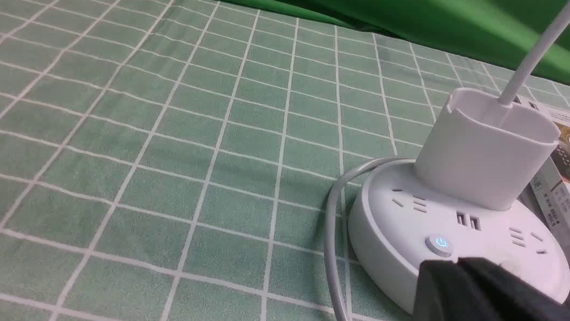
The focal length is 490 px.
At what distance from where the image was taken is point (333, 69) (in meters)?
0.530

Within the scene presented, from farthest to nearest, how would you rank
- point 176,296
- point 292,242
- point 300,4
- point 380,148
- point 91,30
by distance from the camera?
1. point 300,4
2. point 91,30
3. point 380,148
4. point 292,242
5. point 176,296

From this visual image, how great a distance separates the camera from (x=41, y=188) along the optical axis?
293 millimetres

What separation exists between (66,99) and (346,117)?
240mm

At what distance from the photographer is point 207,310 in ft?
0.836

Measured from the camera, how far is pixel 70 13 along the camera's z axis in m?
0.486

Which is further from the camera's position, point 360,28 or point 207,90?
point 360,28

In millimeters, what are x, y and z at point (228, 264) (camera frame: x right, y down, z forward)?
(-33, 61, 283)

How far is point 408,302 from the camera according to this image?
28.0 cm

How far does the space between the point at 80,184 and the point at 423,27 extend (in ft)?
1.603

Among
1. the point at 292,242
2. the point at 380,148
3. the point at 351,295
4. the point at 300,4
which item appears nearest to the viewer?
the point at 351,295

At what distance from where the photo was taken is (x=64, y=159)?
319mm

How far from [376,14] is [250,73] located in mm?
238

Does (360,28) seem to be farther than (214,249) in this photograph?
Yes

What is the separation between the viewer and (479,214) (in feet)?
1.070

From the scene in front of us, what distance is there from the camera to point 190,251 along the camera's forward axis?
0.283m

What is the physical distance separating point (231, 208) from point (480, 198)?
0.165 m

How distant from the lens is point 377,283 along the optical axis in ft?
0.962

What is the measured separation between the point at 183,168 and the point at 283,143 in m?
0.092

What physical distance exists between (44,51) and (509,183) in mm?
381

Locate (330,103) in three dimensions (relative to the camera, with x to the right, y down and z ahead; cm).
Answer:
(4.4, -5.4, 46.9)

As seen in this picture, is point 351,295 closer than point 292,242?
Yes

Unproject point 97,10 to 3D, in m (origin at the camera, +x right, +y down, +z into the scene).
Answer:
(-0.194, -0.155, 0.505)
